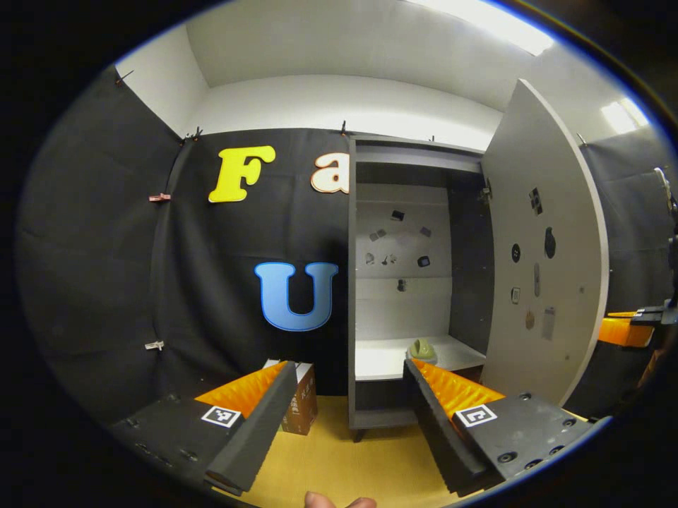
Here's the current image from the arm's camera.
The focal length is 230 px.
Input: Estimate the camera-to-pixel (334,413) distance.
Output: 63.7 centimetres
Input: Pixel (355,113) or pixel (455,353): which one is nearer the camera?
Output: Pixel (455,353)
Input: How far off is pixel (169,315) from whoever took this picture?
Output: 73.1 centimetres
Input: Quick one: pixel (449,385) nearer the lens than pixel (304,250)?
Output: Yes
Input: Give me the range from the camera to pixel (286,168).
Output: 91.1 centimetres
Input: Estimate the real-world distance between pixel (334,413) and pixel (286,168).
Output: 114.8 centimetres
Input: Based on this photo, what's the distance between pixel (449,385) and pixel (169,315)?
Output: 103.4 centimetres
